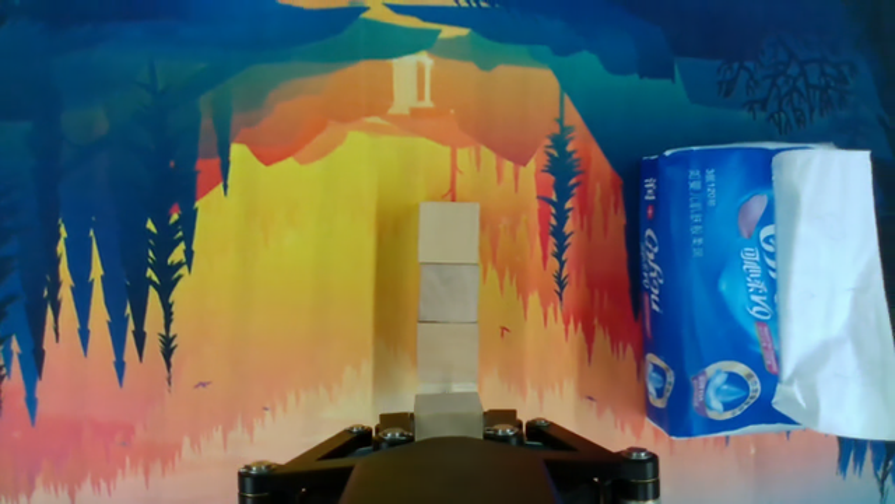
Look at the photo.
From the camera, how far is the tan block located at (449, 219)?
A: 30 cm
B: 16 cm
A
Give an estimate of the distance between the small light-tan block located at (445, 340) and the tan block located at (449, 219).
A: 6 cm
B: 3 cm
A
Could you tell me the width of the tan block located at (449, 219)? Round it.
3 cm
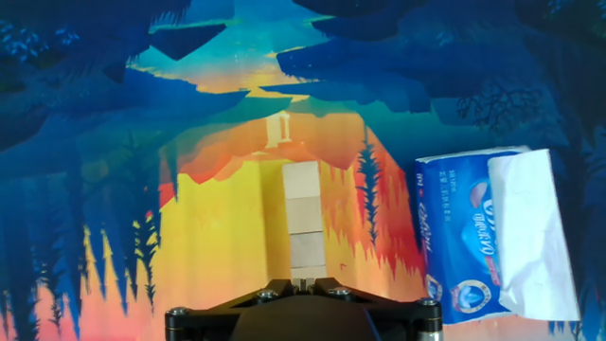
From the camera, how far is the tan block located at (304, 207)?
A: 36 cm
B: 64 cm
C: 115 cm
A
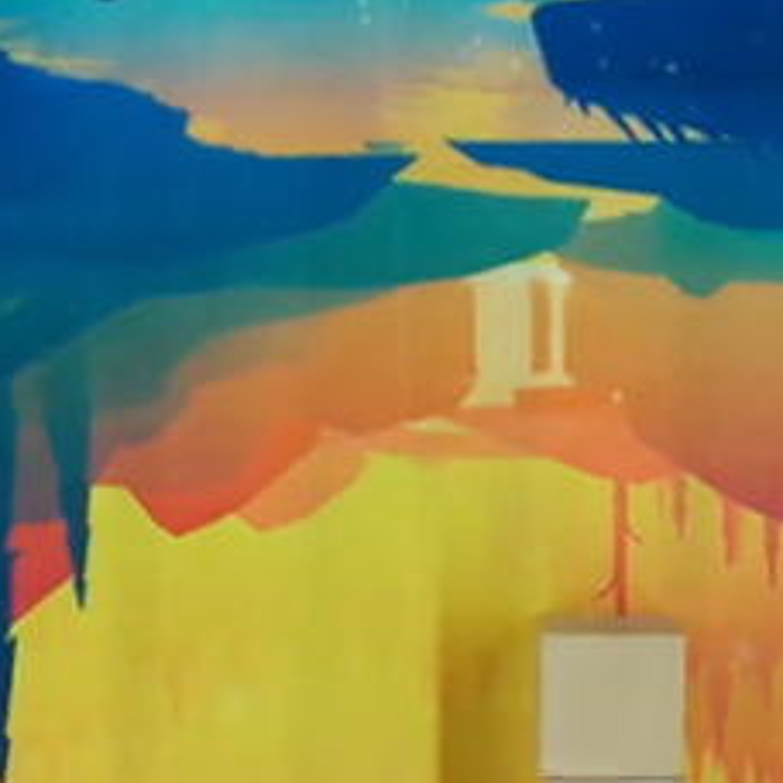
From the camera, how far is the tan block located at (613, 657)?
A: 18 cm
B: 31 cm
B
